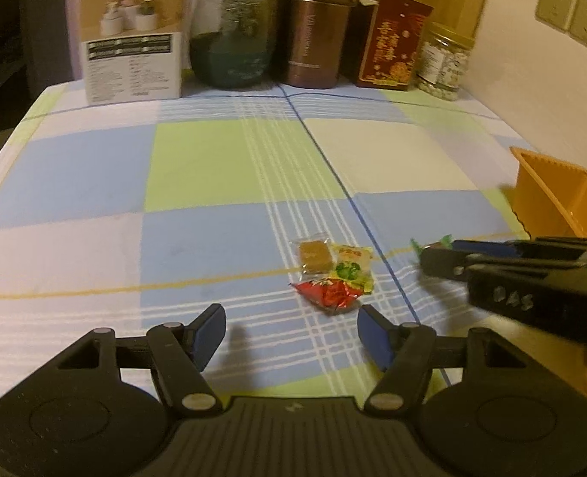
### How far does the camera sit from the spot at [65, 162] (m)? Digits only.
0.256

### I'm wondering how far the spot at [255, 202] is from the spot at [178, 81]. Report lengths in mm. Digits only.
222

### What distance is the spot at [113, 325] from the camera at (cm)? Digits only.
16.6

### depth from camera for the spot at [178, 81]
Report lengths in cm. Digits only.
35.1

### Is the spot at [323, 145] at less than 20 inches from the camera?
yes

